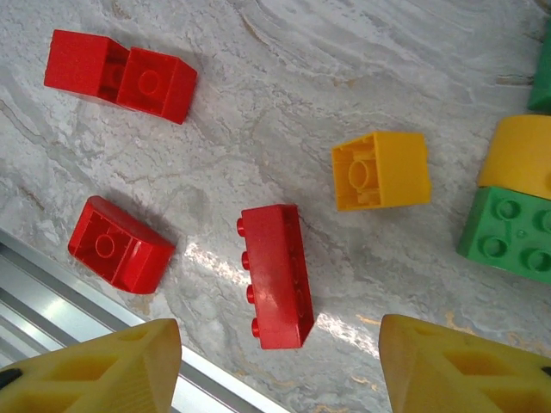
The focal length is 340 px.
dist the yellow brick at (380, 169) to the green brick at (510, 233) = 58mm
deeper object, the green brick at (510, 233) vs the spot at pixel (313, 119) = The spot at pixel (313, 119)
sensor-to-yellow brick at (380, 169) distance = 137mm
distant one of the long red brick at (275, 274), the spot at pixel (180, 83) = The spot at pixel (180, 83)
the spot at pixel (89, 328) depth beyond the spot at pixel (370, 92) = 50mm
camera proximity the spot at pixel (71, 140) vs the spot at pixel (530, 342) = The spot at pixel (530, 342)
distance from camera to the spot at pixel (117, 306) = 212mm
